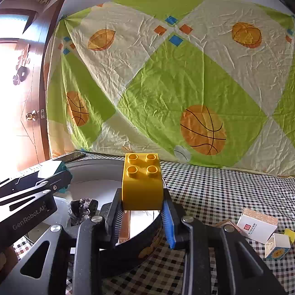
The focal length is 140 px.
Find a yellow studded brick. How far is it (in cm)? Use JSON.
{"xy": [141, 181], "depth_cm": 10.7}
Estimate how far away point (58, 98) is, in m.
0.58
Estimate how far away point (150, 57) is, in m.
0.38
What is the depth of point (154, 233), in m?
0.15
